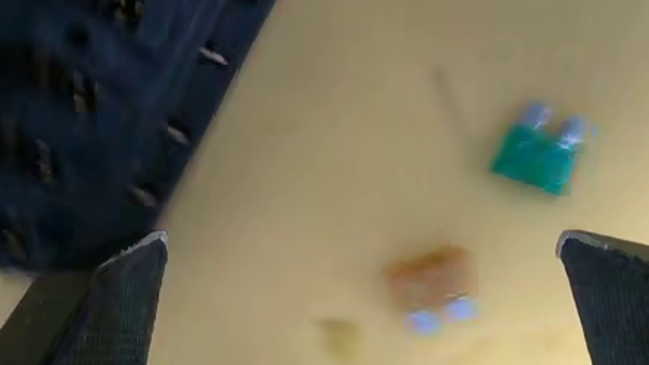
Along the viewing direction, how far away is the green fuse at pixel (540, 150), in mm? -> 126 mm
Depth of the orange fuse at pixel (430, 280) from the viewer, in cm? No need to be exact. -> 13 cm
